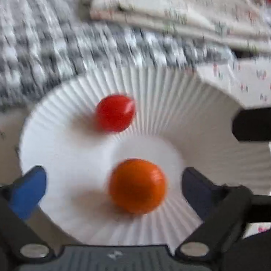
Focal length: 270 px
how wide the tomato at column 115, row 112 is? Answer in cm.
3.8 centimeters.
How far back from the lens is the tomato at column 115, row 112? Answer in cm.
24.9 centimeters.
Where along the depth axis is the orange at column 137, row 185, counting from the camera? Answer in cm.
17.1 centimeters.
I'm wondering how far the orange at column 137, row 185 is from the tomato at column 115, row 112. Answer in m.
0.091 meters.
